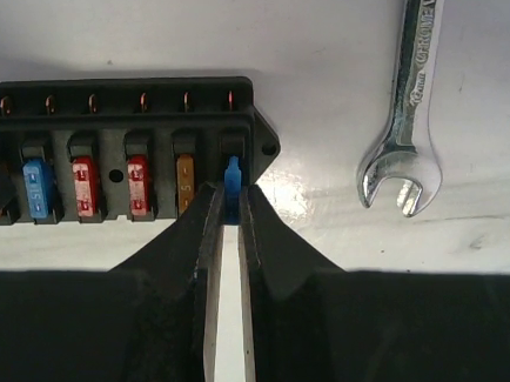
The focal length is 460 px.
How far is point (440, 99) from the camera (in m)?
0.178
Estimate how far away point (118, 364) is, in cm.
4.1
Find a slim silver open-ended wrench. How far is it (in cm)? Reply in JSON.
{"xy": [404, 153], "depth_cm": 18.2}
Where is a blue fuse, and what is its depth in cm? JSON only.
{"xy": [39, 175], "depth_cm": 14.5}
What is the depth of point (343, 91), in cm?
17.6
